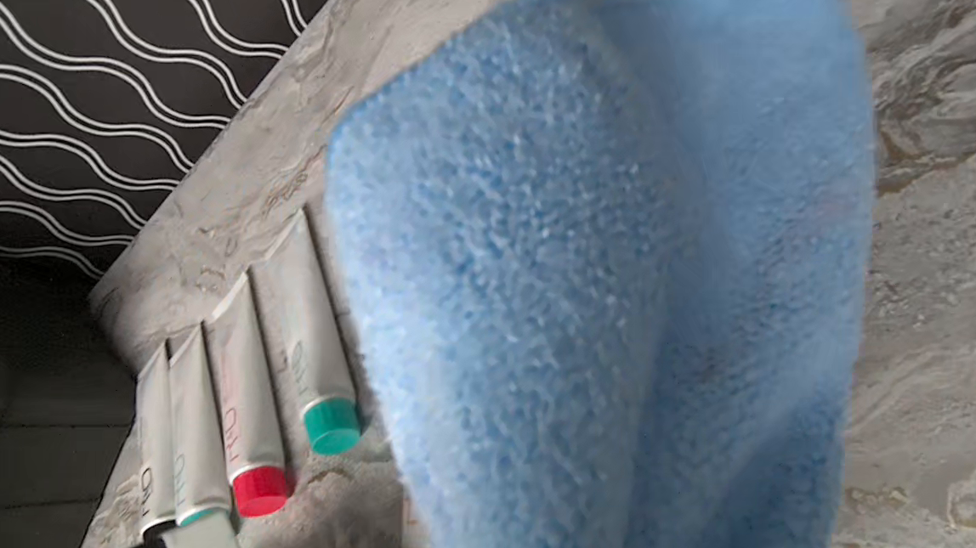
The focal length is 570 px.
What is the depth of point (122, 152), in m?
0.48
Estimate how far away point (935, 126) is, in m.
0.21
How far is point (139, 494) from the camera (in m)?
0.46
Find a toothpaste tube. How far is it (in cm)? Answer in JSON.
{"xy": [256, 460], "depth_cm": 35.7}
